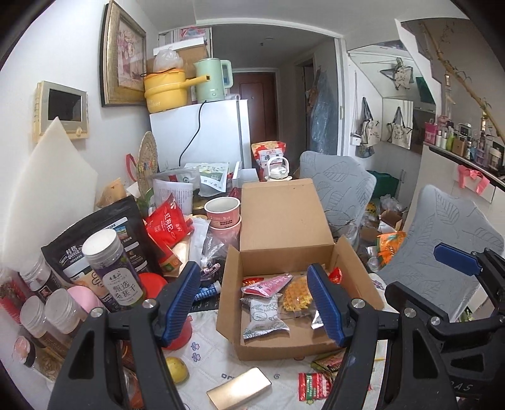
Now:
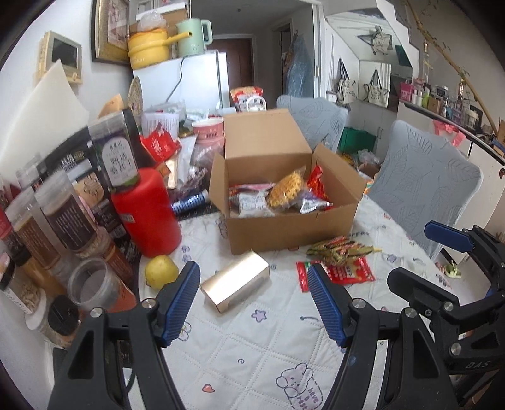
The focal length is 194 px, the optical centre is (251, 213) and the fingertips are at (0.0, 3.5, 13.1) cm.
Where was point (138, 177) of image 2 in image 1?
[144, 297]
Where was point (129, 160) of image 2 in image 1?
[133, 286]
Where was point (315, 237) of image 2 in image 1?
[322, 350]
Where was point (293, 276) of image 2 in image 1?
[294, 385]
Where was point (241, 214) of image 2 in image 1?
[251, 325]
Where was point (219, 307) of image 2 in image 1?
out of view
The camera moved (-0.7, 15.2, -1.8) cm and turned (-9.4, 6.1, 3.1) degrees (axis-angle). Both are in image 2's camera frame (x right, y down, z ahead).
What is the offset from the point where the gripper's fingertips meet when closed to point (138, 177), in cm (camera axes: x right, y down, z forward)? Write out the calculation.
Same point in image 1: (144, 297)
Lens distortion: too large to triangulate
Depth: about 26.3 cm
Right of the camera: about -17.6 cm
Down from the camera: about -5.6 cm
From the fingertips = (right, down, depth) - fingertips = (-17.6, -5.6, 26.3) - (0.0, 3.5, 13.1) = (-17.6, -9.1, 13.2) cm
Between the fingers? no
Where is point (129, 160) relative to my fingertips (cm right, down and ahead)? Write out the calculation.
Same point in image 1: (133, 286)
Lens distortion: too large to triangulate
Depth: about 23.5 cm
Right of the camera: about -17.7 cm
Down from the camera: about -7.7 cm
From the fingertips = (right, down, depth) - fingertips = (-17.7, -7.7, 23.5) - (0.0, 3.5, 13.1) = (-17.7, -11.2, 10.4) cm
Between the fingers? no
